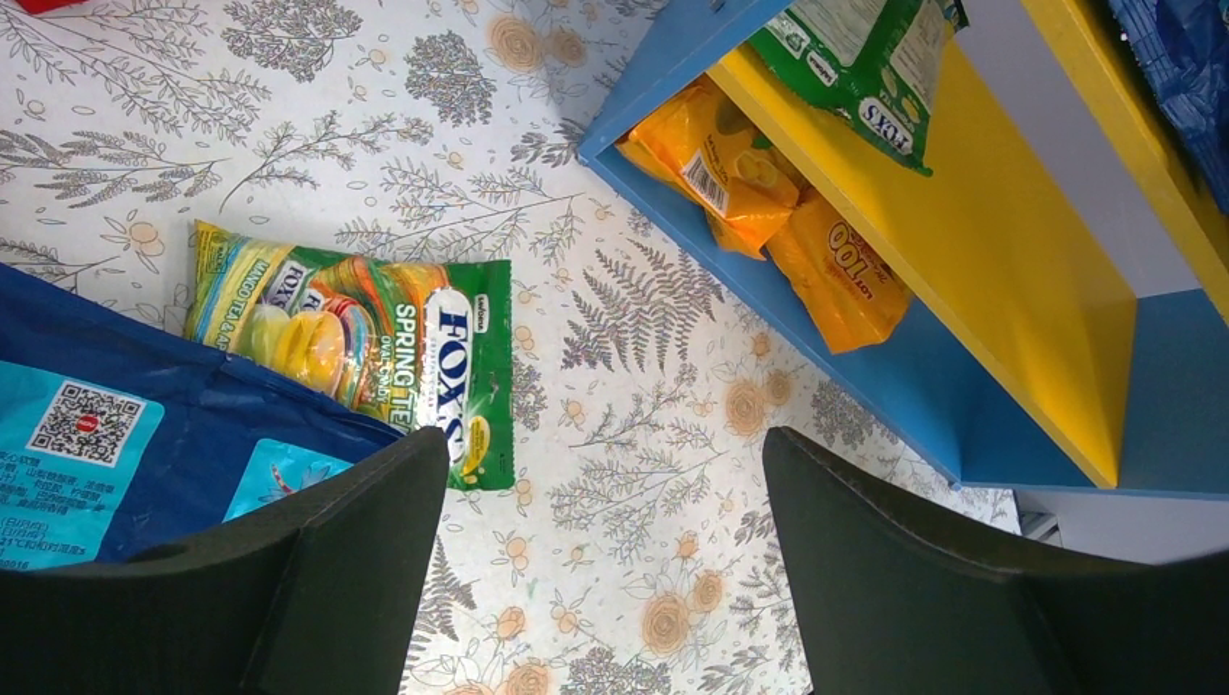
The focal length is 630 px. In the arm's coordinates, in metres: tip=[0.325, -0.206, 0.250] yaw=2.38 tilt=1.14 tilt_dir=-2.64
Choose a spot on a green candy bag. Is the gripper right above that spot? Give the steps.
Green candy bag: at (386, 333)
Spot straight below the gripper: (382, 450)
Gap right in the picture ~ -0.008 m
Gap up in the picture ~ 0.060 m
Picture right, in the arm's axes = (cos(yaw), sin(yaw)) = (cos(2.38), sin(2.38)) = (-0.724, 0.690)
Picture up, in the arm's axes = (-sin(yaw), cos(yaw)) = (-0.690, -0.724)
Move = gap right * picture right + gap up * picture up = -0.008 * (-0.724, 0.690) + 0.060 * (-0.690, -0.724) = (-0.036, -0.049) m
New position = tip + move = (0.325, -0.206) + (-0.036, -0.049) = (0.289, -0.255) m
Length of the move = sqrt((-0.036)**2 + (-0.049)**2) = 0.061 m
Lined up (within 0.02 m)? 0.061 >= 0.02, so no
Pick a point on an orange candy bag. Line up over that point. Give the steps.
Orange candy bag: at (697, 145)
Spot straight below the gripper: (382, 450)
Gap right in the picture ~ 0.164 m
Gap up in the picture ~ 0.193 m
Picture right, in the arm's axes = (cos(yaw), sin(yaw)) = (cos(2.38), sin(2.38)) = (-0.724, 0.690)
Picture up, in the arm's axes = (-sin(yaw), cos(yaw)) = (-0.690, -0.724)
Move = gap right * picture right + gap up * picture up = 0.164 * (-0.724, 0.690) + 0.193 * (-0.690, -0.724) = (-0.252, -0.027) m
New position = tip + move = (0.325, -0.206) + (-0.252, -0.027) = (0.073, -0.233) m
Length of the move = sqrt((-0.252)**2 + (-0.027)**2) = 0.253 m
Lined up before moving (within 0.02 m)? 0.253 >= 0.02, so no
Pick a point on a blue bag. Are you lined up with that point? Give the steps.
Blue bag: at (160, 435)
Spot straight below the gripper: (382, 450)
Gap right in the picture ~ -0.100 m
Gap up in the picture ~ 0.003 m
Picture right, in the arm's axes = (cos(yaw), sin(yaw)) = (cos(2.38), sin(2.38)) = (-0.724, 0.690)
Picture up, in the arm's axes = (-sin(yaw), cos(yaw)) = (-0.690, -0.724)
Move = gap right * picture right + gap up * picture up = -0.100 * (-0.724, 0.690) + 0.003 * (-0.690, -0.724) = (0.070, -0.071) m
New position = tip + move = (0.325, -0.206) + (0.070, -0.071) = (0.395, -0.277) m
Length of the move = sqrt(0.070**2 + (-0.071)**2) = 0.100 m
Lined up (within 0.02 m)? 0.100 >= 0.02, so no
